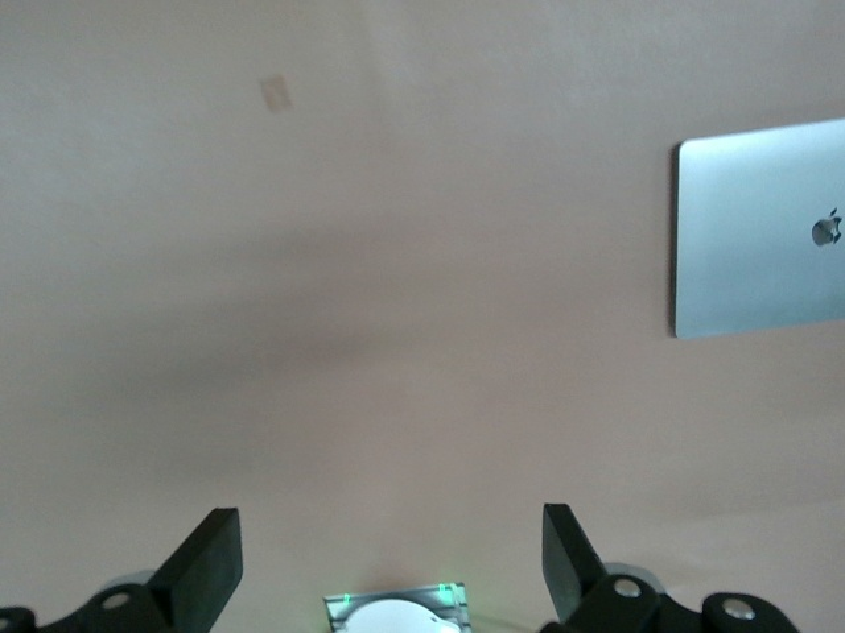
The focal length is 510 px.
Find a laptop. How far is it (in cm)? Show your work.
Pixel: (761, 194)
Endpoints: (759, 131), (759, 329)
Span in the image = 329 - 131 = 198 px
Physical span ≈ 21.0 cm
Depth = focal length * physical span / span in the image = 510 * 21.0 / 198 = 54.1 cm
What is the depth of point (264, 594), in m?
0.704
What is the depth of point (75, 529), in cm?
66.6
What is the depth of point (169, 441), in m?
0.620
